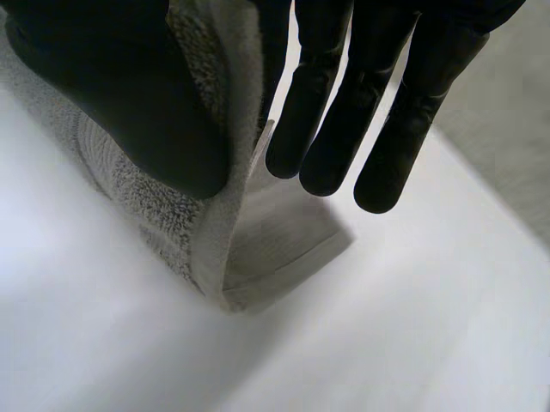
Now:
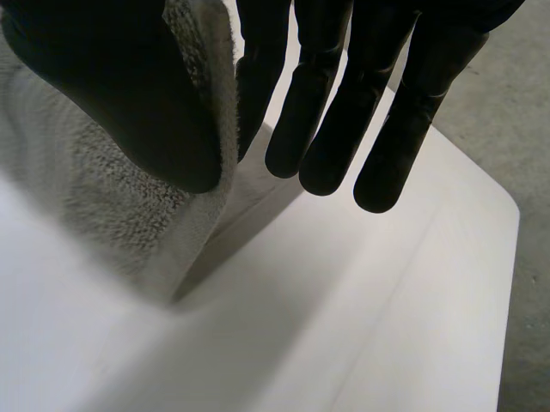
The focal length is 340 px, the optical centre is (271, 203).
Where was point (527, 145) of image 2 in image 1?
out of view
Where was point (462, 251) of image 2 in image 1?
[483, 346]
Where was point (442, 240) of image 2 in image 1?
[464, 334]
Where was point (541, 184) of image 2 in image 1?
out of view
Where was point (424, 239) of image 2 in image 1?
[447, 332]
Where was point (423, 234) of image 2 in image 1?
[446, 327]
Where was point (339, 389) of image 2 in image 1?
out of view
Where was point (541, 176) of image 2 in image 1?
out of view
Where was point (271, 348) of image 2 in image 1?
out of view
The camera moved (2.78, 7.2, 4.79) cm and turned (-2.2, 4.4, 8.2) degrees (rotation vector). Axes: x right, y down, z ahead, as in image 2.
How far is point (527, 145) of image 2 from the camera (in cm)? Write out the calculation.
Match in image 1: out of view, so can't triangulate
Depth by eye ~ 56.9 cm
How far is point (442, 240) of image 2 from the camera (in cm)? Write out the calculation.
Match in image 1: (464, 334)
Lens distortion: small
Without the rotation = (464, 334) rotated by (2.2, -4.4, -8.2) degrees = (444, 289)
Shift in y = 289 - 240 = 49 px
Pixels from centre = 289 - 203 = 86 px
Depth = (focal length * move down - pixels from centre * move ahead) / shift = (340 * 7.2 - 86 * 4.79) / 49 = (2448 - 411.94) / 49 = 2036.06 / 49 = 41.6 cm
